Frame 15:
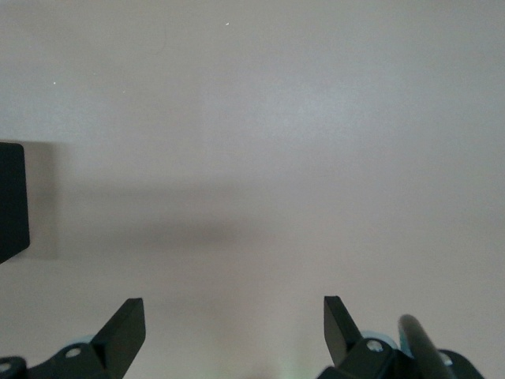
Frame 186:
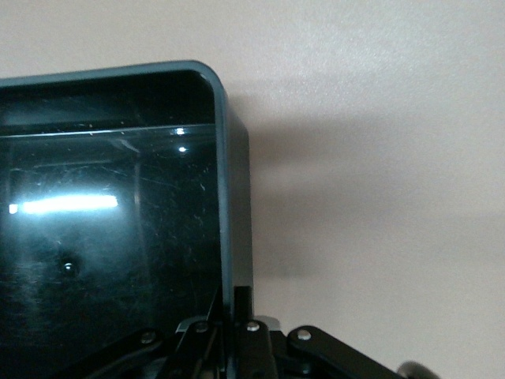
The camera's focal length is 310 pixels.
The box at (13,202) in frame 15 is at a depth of 22.9 inches.
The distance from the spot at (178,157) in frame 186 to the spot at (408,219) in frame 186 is 6.7 inches.
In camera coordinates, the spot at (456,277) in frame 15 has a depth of 25.6 inches.
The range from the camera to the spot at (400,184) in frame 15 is 24.4 inches.
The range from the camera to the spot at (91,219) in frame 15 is 25.4 inches.
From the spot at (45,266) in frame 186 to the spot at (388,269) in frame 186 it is 10.9 inches.
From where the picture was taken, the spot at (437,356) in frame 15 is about 3.9 inches away.
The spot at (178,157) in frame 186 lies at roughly 8.9 inches from the camera.
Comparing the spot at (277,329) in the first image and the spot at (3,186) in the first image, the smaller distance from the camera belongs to the spot at (3,186) in the first image.
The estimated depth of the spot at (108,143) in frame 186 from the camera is 8.9 inches.
